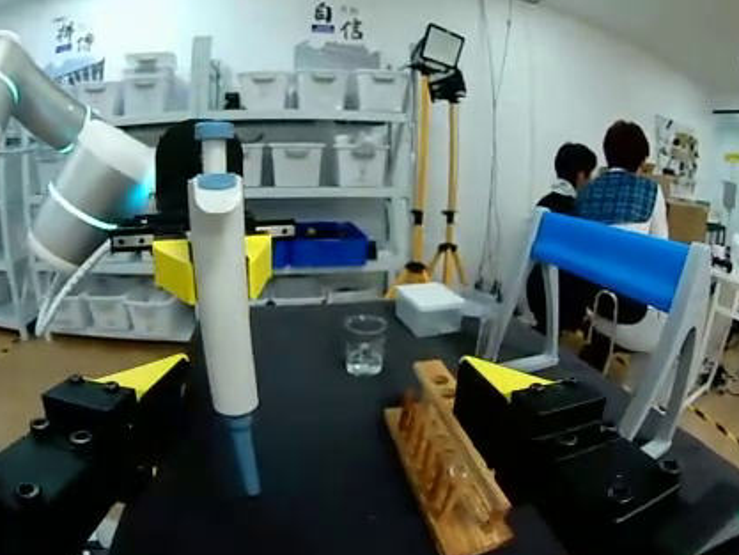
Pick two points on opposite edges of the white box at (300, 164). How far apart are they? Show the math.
True span ~ 24.5 cm
Opposite edges: (273, 164), (319, 164)
Span in pixels = 319 - 273 = 46 px
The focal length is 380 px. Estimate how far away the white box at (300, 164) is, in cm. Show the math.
Depth = focal length * true span / span in pixels = 380 * 24.5 / 46 = 202.4 cm
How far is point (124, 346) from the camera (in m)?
2.016
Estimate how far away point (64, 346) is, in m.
1.878
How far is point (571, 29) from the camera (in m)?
2.564
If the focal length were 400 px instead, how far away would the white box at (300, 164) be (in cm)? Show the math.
Depth = focal length * true span / span in pixels = 400 * 24.5 / 46 = 213.0 cm
